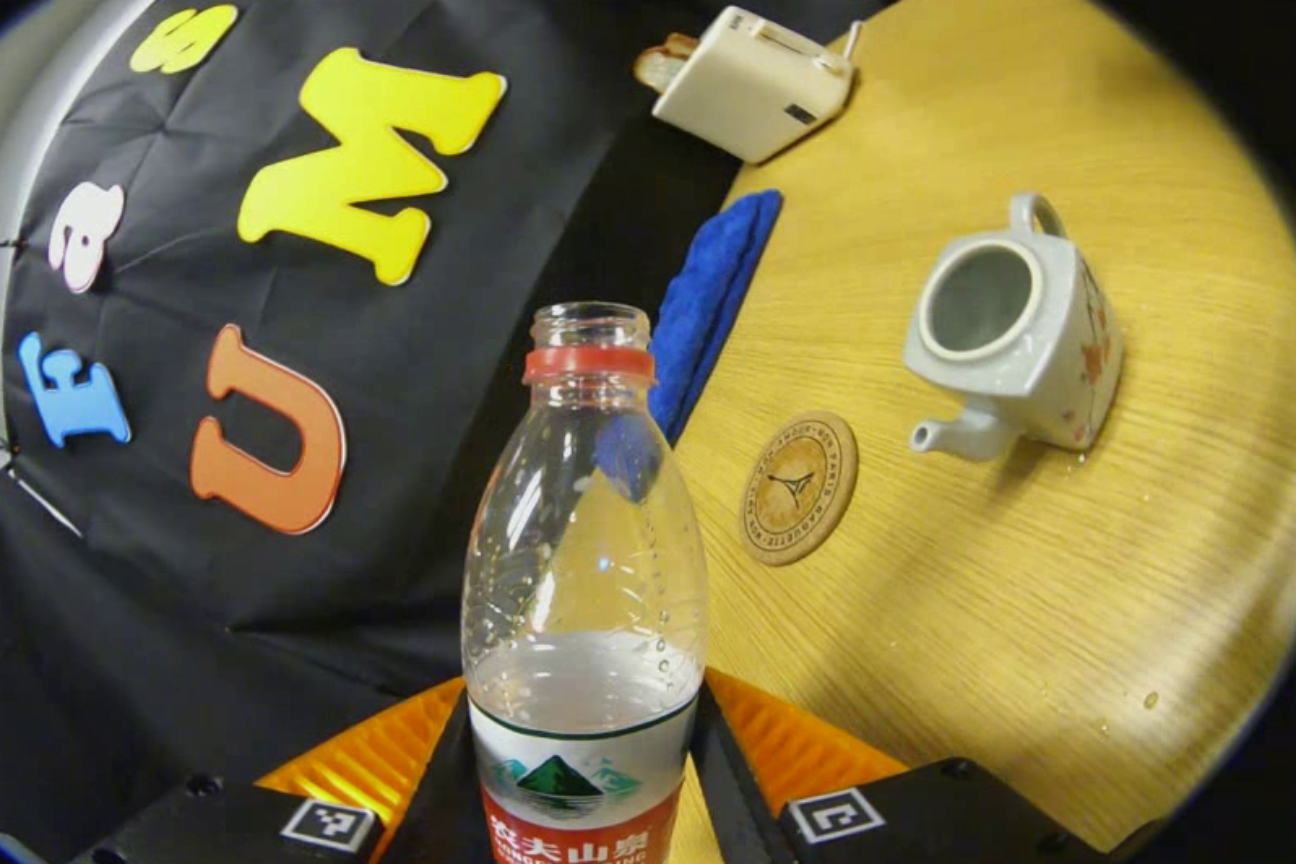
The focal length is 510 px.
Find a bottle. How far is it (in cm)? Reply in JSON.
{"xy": [585, 551], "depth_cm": 9.5}
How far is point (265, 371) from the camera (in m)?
0.59
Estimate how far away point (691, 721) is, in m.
0.10
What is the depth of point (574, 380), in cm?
9.8
